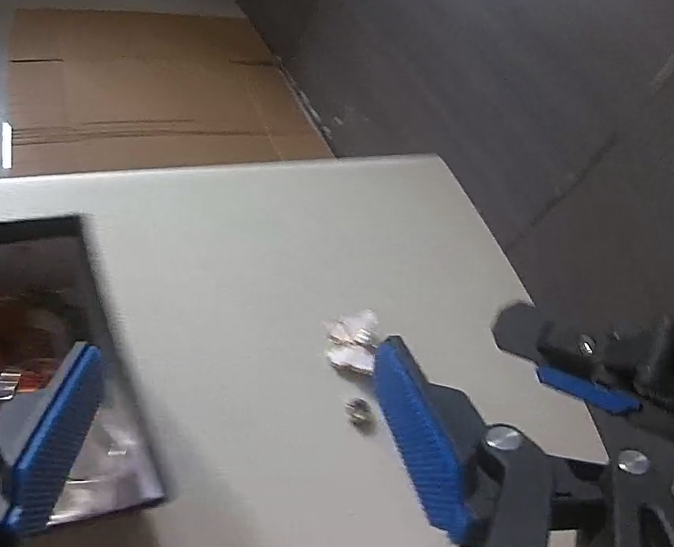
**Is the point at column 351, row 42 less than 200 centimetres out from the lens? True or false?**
True

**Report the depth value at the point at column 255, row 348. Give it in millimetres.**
243 millimetres

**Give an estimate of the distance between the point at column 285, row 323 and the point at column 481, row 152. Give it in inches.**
24.5 inches

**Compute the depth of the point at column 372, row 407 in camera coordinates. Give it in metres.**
0.256 metres

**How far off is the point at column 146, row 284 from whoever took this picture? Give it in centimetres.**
23.1 centimetres

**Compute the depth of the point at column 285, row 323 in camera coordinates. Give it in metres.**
0.260 metres

